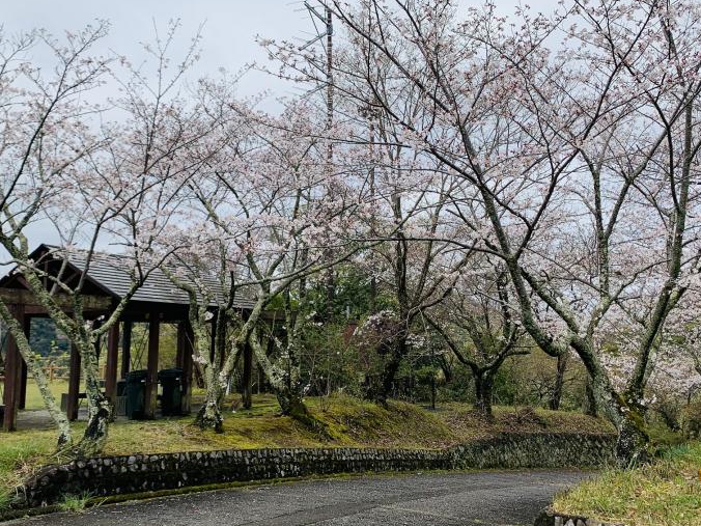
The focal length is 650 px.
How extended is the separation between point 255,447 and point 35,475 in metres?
3.54

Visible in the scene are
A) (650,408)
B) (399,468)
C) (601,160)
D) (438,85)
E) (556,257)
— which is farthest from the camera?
(650,408)

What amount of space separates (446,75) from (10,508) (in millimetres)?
6834

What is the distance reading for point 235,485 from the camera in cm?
903

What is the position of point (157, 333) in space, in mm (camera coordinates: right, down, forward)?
(-3919, 1426, 13019)

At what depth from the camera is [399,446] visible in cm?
1311

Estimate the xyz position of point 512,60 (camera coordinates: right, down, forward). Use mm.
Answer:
(1916, -2395, 7692)

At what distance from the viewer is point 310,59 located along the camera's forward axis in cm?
752

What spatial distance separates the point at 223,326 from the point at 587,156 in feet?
22.7

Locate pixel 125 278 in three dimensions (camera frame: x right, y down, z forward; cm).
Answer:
(-446, 31, 1269)

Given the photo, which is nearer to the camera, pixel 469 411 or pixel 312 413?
pixel 312 413

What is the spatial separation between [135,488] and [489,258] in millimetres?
9548

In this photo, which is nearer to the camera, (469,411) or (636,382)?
(636,382)

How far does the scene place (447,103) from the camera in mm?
7759

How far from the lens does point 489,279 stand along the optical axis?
1668cm

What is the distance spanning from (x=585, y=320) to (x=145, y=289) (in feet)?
29.9

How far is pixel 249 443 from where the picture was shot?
9.98m

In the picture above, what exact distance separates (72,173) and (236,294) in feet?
22.8

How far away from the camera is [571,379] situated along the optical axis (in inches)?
809

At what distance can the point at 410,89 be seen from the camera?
42.9ft

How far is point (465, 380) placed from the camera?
19.0 m

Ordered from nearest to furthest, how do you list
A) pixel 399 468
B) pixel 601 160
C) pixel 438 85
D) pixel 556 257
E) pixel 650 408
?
pixel 438 85
pixel 601 160
pixel 399 468
pixel 556 257
pixel 650 408

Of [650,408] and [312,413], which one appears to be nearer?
[312,413]
